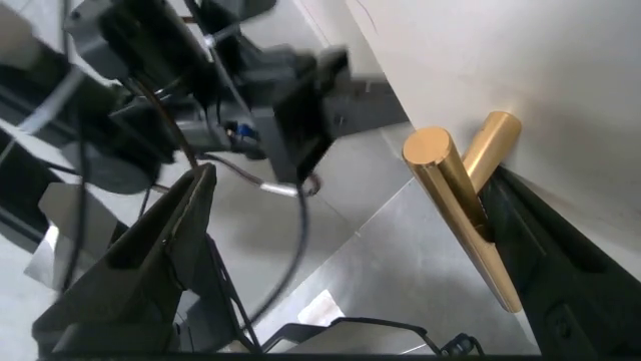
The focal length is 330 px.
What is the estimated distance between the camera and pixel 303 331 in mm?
708

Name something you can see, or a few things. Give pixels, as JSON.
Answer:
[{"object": "handle", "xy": [461, 201]}]

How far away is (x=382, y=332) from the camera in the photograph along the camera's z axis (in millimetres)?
629

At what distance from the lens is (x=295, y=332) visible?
71.2 cm
